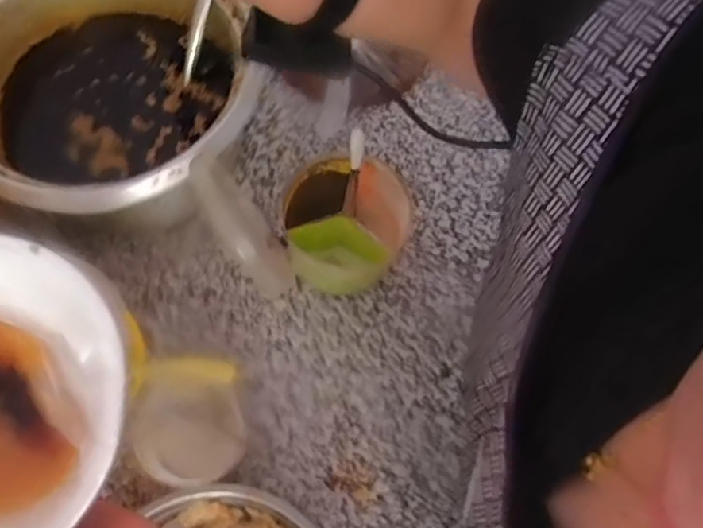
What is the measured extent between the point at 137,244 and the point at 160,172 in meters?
0.193

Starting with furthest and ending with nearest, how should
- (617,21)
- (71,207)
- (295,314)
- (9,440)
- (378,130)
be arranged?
(378,130) > (295,314) > (71,207) > (9,440) > (617,21)

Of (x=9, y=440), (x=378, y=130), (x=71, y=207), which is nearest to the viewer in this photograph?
(x=9, y=440)

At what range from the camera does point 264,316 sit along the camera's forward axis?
577mm

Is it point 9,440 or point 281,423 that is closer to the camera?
point 9,440

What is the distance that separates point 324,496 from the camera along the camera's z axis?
52.7 cm

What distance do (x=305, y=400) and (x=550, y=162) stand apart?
34.5cm

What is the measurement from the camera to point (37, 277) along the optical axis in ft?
1.113

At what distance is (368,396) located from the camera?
0.563 metres

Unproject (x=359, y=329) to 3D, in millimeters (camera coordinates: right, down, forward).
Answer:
(7, 65, 583)

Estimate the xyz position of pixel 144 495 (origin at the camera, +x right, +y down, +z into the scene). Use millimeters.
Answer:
(-187, 208, 519)

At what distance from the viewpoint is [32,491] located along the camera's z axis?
32.4 cm

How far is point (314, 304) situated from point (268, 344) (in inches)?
2.44

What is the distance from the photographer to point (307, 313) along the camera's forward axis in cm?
58.4

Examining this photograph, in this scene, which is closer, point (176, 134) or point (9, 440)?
point (9, 440)

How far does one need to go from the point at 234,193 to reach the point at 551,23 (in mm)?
259

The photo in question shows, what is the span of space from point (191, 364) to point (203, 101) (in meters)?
0.262

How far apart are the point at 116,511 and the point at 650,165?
1.052 ft

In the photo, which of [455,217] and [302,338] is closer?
[302,338]

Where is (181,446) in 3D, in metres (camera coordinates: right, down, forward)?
(-0.153, 0.164, 0.522)

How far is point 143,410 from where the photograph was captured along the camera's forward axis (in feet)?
1.703

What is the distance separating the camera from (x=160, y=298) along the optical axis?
0.584 metres

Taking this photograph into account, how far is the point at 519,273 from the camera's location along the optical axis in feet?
1.080
